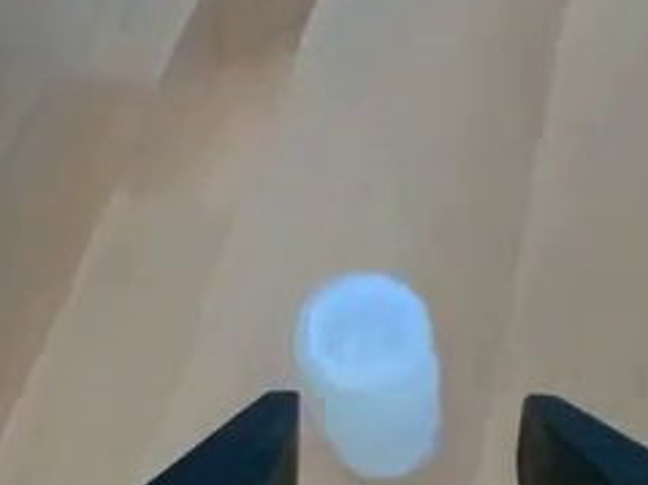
How wide is the bottle @ [367, 367] where the fingers would close on it (millimeters)?
=> 33
